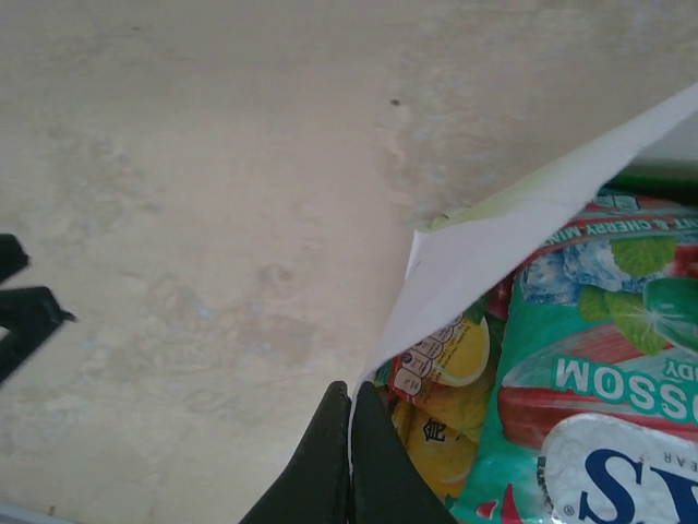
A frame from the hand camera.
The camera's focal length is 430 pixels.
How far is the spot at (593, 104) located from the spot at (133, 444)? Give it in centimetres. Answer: about 46.9 cm
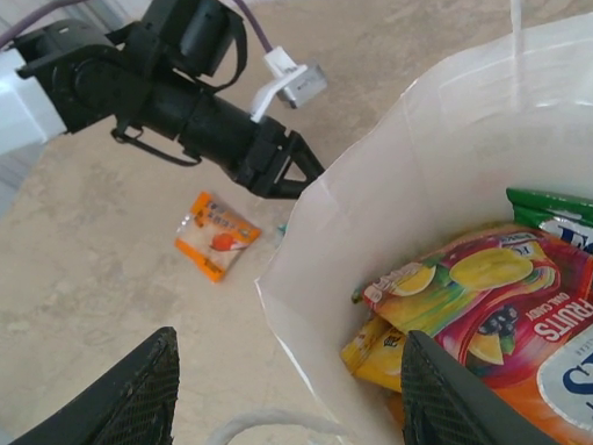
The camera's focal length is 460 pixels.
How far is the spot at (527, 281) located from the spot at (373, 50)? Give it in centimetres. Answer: about 41.7 cm
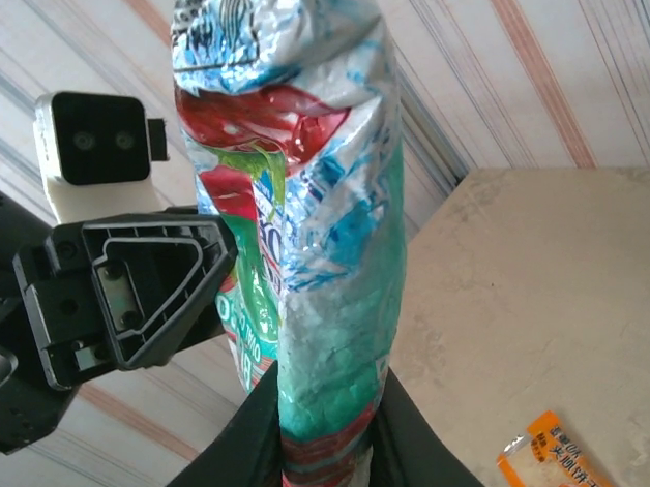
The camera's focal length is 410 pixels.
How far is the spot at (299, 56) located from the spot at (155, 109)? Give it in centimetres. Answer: about 68.8 cm
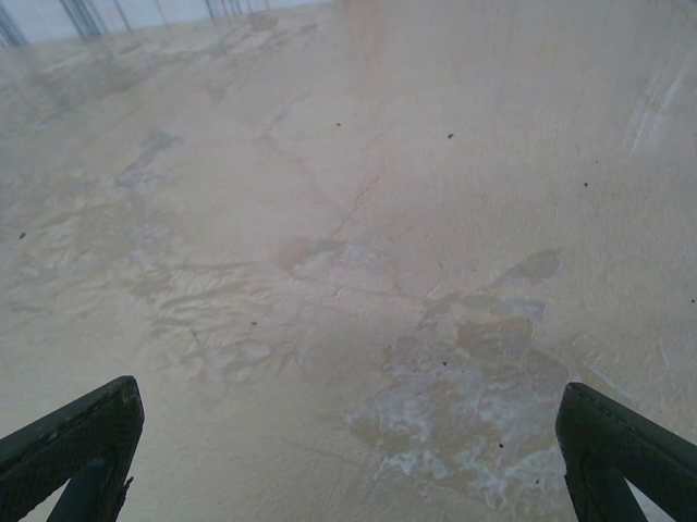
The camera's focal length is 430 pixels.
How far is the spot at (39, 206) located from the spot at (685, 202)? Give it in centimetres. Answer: about 35.2 cm
